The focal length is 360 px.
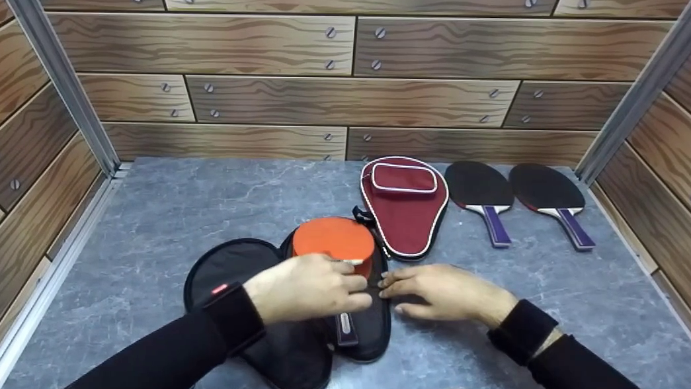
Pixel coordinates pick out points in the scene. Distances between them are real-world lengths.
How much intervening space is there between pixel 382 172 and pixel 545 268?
36.7cm

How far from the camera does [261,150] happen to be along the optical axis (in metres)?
0.88

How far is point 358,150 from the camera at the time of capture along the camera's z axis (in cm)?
88.1

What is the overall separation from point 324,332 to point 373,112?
0.47m

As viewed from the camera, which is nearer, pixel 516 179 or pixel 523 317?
pixel 523 317

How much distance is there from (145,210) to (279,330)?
42.0 centimetres

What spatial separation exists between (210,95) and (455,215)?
0.60 meters

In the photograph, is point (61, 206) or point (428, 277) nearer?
point (428, 277)

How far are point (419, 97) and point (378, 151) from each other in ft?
0.54

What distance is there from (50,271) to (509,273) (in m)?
0.90

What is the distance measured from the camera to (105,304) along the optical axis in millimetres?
619

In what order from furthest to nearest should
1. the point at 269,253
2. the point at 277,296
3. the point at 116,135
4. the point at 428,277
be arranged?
the point at 116,135 → the point at 269,253 → the point at 428,277 → the point at 277,296

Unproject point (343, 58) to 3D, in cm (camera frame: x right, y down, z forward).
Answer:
(-0.3, -27.3, 71.0)

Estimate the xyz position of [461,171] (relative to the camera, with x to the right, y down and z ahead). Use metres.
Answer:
(0.281, -0.057, 0.898)

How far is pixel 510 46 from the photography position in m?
0.71

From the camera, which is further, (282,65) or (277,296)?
(282,65)

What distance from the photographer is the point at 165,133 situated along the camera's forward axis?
831 mm

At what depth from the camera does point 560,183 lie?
885 mm

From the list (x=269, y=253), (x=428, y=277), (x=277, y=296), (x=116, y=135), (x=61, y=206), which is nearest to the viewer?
(x=277, y=296)

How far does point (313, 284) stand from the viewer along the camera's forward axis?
0.47 m

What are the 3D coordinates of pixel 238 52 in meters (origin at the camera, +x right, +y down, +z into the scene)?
(-0.215, -0.284, 0.690)

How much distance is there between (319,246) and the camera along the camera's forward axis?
0.65m

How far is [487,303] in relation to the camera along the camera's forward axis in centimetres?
54.6
